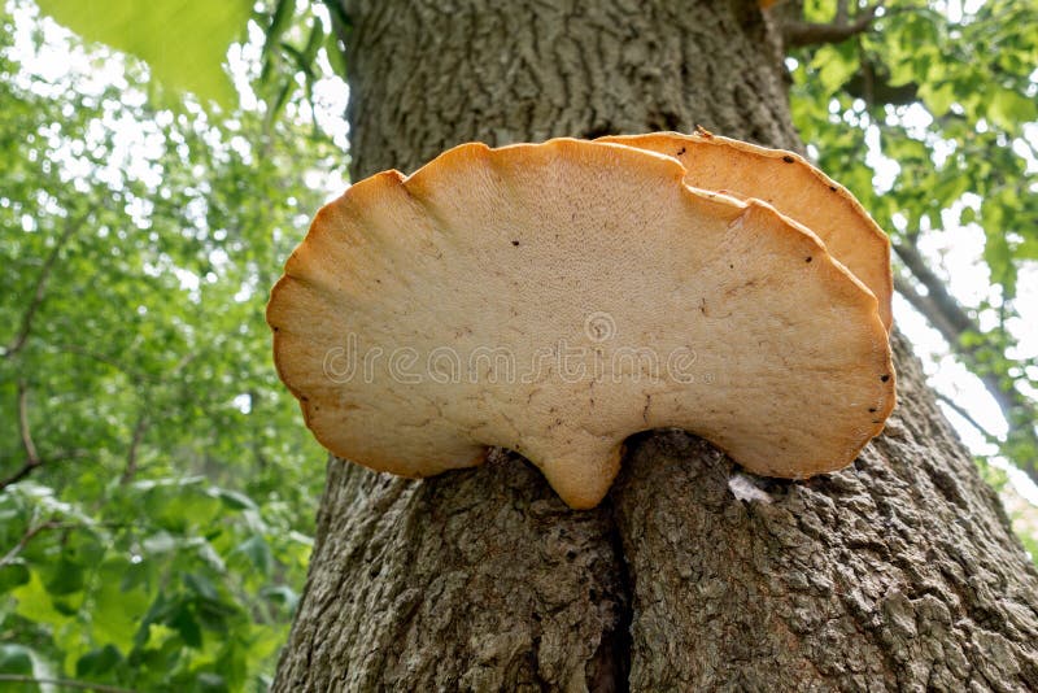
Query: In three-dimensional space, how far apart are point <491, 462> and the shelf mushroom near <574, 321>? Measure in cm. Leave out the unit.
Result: 10.3
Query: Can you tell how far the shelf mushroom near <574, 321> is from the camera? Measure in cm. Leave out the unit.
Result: 40.9
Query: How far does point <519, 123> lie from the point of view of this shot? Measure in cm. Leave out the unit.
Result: 54.4
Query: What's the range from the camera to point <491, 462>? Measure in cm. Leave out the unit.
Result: 46.6
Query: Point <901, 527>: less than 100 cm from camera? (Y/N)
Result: Y.
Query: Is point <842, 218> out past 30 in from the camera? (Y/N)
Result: N.
